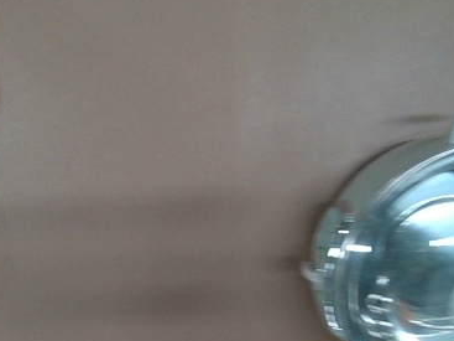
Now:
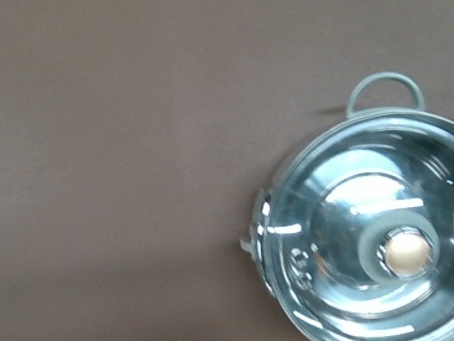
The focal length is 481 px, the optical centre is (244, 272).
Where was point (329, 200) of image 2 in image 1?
[406, 225]
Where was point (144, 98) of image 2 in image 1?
[201, 84]
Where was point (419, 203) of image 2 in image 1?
out of view
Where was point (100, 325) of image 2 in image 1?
[129, 333]
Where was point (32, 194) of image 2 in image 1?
[64, 182]
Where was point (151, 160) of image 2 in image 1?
[203, 157]
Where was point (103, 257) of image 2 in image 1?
[138, 260]
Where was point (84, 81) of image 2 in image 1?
[134, 57]
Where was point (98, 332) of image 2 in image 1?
out of view
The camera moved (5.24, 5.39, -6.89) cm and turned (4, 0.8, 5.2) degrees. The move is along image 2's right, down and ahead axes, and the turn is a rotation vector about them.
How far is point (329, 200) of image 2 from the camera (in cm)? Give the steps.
In image 1: (406, 225)
Lens distortion: small
Without the rotation = (406, 225) rotated by (-4, -0.8, -5.2) degrees = (394, 245)
Shift in x = 394 - 329 = 65 px
Pixels from centre = 394 - 244 = 150 px
Depth = (focal length * move right - pixels from centre * move ahead) / shift = (481 * 5.24 - 150 * (-6.89)) / 65 = (2520.44 - (-1033.5)) / 65 = 3553.94 / 65 = 54.7 cm
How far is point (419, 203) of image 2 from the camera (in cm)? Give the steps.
In image 1: out of view, so can't triangulate
Depth by eye ≈ 52.3 cm
